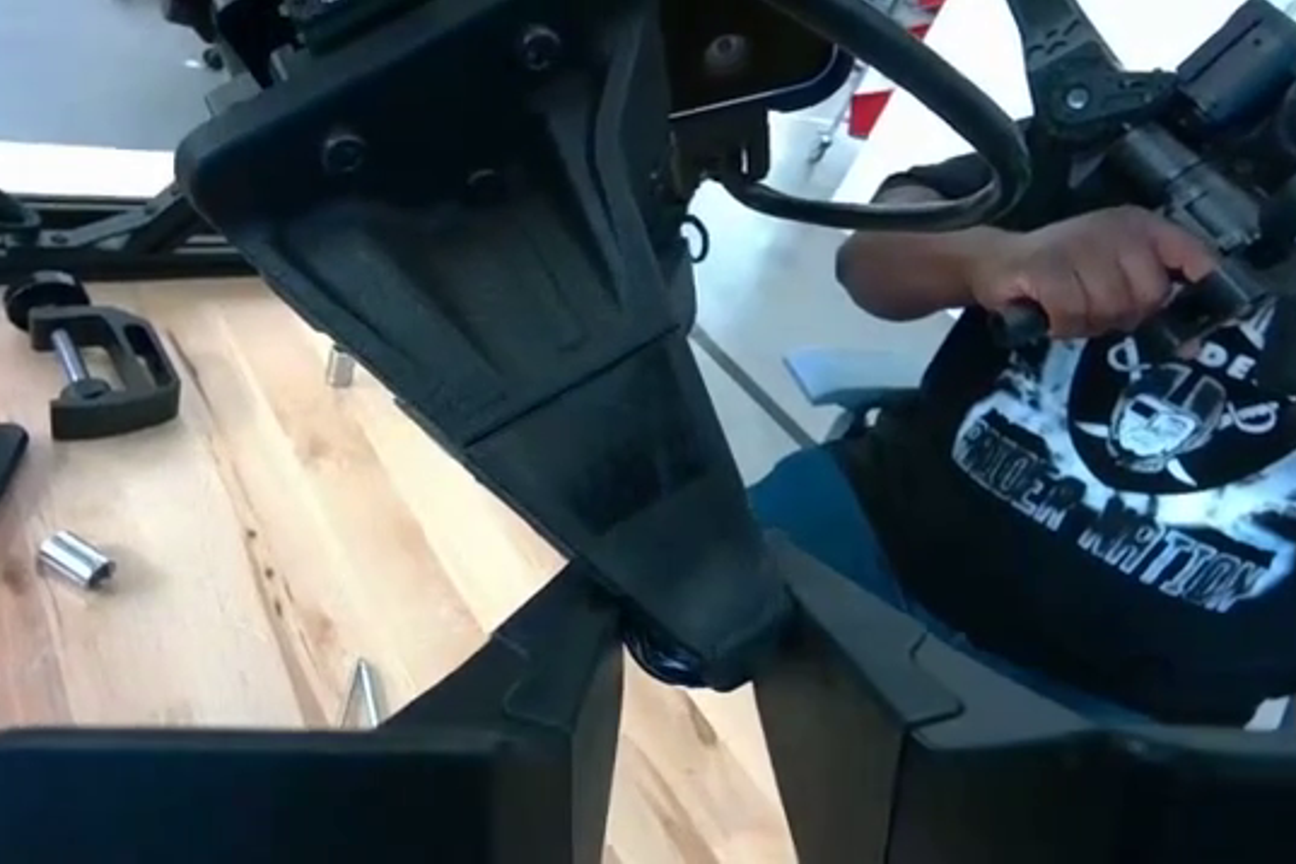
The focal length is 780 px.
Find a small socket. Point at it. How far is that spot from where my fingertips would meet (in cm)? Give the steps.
Where the fingertips would meet: at (695, 572), depth ≈ 11.0 cm
Small socket: at (73, 561), depth ≈ 34.4 cm
Forward = object depth − fingertip depth = 34.4 − 11.0 = 23.4 cm
Right of the fingertips ≈ -25.4 cm
Down from the fingertips ≈ 3.7 cm
Total distance = √(forward² + right² + down²) = √(23.4² + (-25.4)² + 3.7²) = 34.7 cm
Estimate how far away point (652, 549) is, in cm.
8.5
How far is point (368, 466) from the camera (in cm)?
46.5
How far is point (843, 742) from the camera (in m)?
0.070
